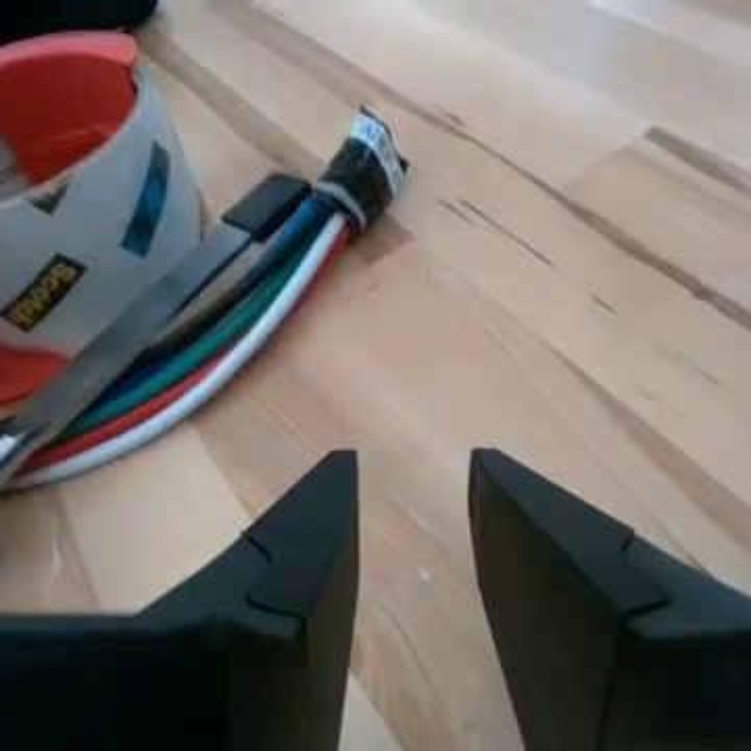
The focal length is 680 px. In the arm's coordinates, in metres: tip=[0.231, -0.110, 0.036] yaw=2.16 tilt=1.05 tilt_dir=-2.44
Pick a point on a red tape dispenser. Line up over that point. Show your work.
Red tape dispenser: at (32, 105)
Where the gripper would land: (438, 592)
Error right in the picture ≈ -0.115 m
Error up in the picture ≈ 0.149 m
Picture right, in the arm's axes = (cos(yaw), sin(yaw)) = (cos(2.16), sin(2.16)) = (-0.556, 0.831)
Picture up, in the arm's axes = (-sin(yaw), cos(yaw)) = (-0.831, -0.556)
Move = error right × picture right + error up × picture up = -0.115 × (-0.556, 0.831) + 0.149 × (-0.831, -0.556) = (-0.060, -0.178) m
Target = tip + move = (0.231, -0.110) + (-0.060, -0.178) = (0.171, -0.288) m
Length of the move = √((-0.060)² + (-0.178)²) = 0.188 m
Lined up to begin with (within 0.02 m)? 0.188 ≥ 0.02, so no
